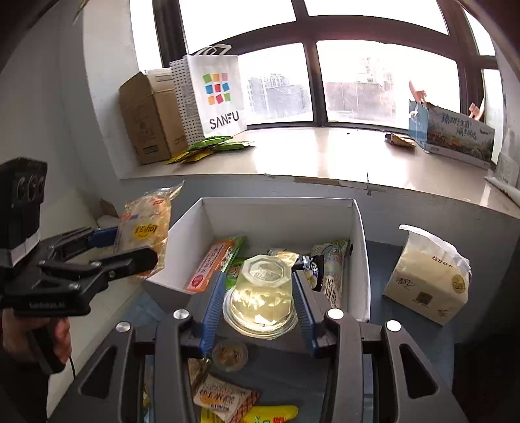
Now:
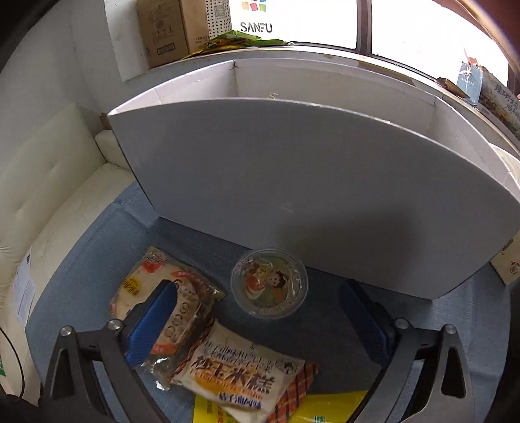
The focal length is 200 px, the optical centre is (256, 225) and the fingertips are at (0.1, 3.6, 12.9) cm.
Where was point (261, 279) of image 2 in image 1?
[226, 354]
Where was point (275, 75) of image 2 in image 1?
[232, 210]
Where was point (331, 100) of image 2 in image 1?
[274, 225]
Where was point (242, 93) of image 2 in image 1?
[214, 224]
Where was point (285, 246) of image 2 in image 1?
[238, 337]
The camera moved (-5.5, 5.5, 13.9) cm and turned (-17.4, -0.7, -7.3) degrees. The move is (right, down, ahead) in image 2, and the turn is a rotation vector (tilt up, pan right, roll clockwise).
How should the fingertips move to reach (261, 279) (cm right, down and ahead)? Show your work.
Same point in image 1: (226, 354)
Lens distortion: too large to triangulate
Depth ≈ 11.7 cm
Right of the camera = (x − centre x) × depth / focal length = (261 − 256) × 11.7 / 200 = 0.3 cm
Down from the camera = (y − centre y) × depth / focal length = (279 − 225) × 11.7 / 200 = 3.2 cm
From the fingertips = (right, down, depth) − fingertips = (0.3, 3.2, 11.7) − (0.1, 3.6, 12.9) = (0.2, -0.4, -1.2) cm
Would the fingertips close on that exact spot? yes
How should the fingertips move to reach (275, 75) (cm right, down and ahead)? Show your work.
Same point in image 1: (232, 210)
Lens distortion: too large to triangulate
Depth ≈ 21.0 cm
Right of the camera ≈ 2.5 cm
Down from the camera ≈ -19.9 cm
From the fingertips = (right, down, depth) − fingertips = (2.5, -19.9, 21.0) − (0.1, 3.6, 12.9) = (2.4, -23.5, 8.1) cm
Would the fingertips close on that exact spot? no
